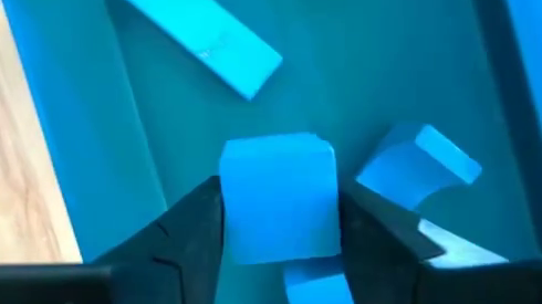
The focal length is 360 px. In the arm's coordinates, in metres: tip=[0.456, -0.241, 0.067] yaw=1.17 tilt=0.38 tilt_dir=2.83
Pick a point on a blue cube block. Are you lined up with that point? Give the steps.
Blue cube block: pixel (277, 167)
Where the gripper would land: (279, 189)
Offset right in the image ≈ -0.002 m
Offset up in the image ≈ 0.009 m
Image right, in the arm's axes = (cos(yaw), sin(yaw)) = (cos(1.17), sin(1.17)) = (0.390, 0.921)
Image up, in the arm's axes = (-sin(yaw), cos(yaw)) = (-0.921, 0.390)
Move = offset right × image right + offset up × image up = -0.002 × (0.390, 0.921) + 0.009 × (-0.921, 0.390) = (-0.009, 0.002) m
Goal = tip + move = (0.456, -0.241) + (-0.009, 0.002) = (0.447, -0.239) m
Length of the move = √((-0.009)² + 0.002²) = 0.009 m
Lined up (within 0.02 m)? 0.009 < 0.02, so yes
